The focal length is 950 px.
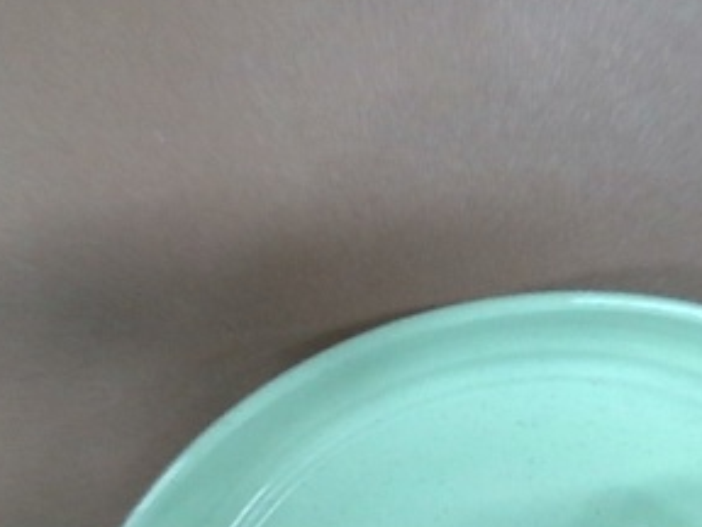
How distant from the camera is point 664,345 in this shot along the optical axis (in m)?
0.18

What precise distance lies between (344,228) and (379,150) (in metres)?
0.02

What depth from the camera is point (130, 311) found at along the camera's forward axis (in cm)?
19.6

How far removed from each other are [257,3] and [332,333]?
0.214 ft

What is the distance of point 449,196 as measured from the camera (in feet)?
0.62

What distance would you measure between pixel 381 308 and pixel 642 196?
0.185ft

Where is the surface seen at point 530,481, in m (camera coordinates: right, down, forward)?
(0.037, 0.045, 0.187)

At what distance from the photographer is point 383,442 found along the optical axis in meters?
0.19

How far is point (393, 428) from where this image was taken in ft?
0.62

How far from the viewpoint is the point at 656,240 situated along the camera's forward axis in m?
0.18

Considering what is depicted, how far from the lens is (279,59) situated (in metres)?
0.19

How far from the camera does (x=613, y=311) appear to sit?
0.17 metres

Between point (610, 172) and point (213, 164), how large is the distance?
7.8cm

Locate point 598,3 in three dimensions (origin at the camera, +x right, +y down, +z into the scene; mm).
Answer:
(47, -49, 181)

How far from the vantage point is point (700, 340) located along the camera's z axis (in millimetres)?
177

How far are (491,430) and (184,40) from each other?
9.7 centimetres

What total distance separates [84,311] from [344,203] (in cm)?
5.8

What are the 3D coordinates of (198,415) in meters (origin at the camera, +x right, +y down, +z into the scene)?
(-0.031, 0.032, 0.197)
